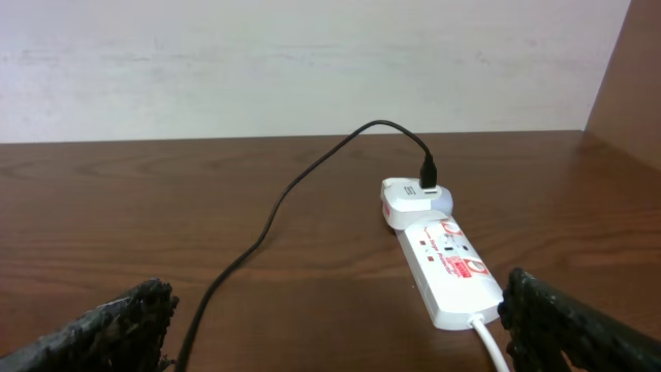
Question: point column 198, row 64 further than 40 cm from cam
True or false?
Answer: true

